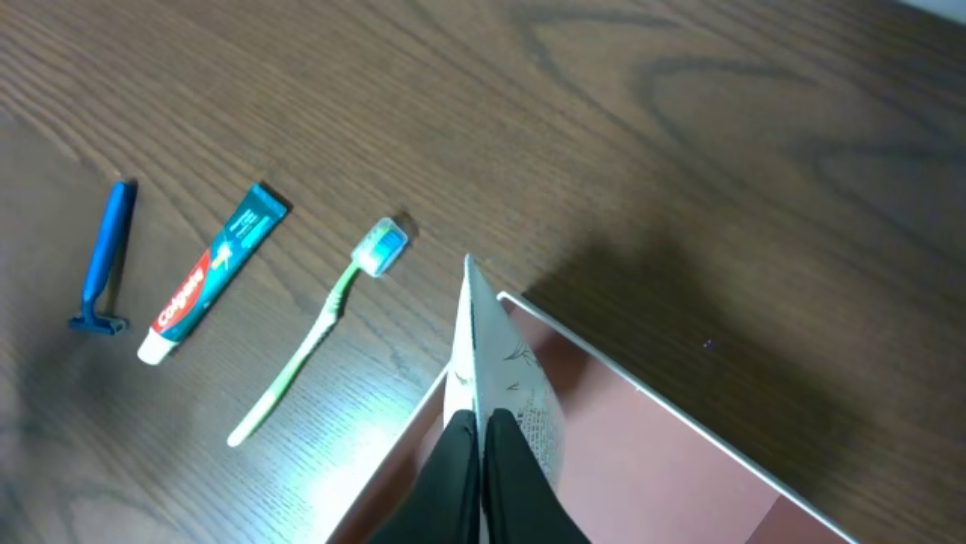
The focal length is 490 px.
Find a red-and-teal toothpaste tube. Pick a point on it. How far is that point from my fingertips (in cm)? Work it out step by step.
Where the fingertips would meet: pixel (477, 449), depth ≈ 9.5 cm
Red-and-teal toothpaste tube: pixel (260, 212), depth ≈ 34.0 cm
Forward = object depth − fingertip depth = 34.0 − 9.5 = 24.5 cm
Right of the fingertips ≈ -15.1 cm
Down from the fingertips ≈ -7.5 cm
Distance = √(forward² + right² + down²) = √(24.5² + (-15.1)² + (-7.5)²) = 29.7 cm
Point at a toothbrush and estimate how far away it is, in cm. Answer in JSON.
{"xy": [378, 251], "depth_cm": 31.8}
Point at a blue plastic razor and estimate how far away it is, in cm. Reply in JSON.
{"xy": [115, 224], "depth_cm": 35.9}
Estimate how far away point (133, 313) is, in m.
0.364
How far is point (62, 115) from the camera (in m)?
0.390
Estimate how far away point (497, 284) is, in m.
0.317
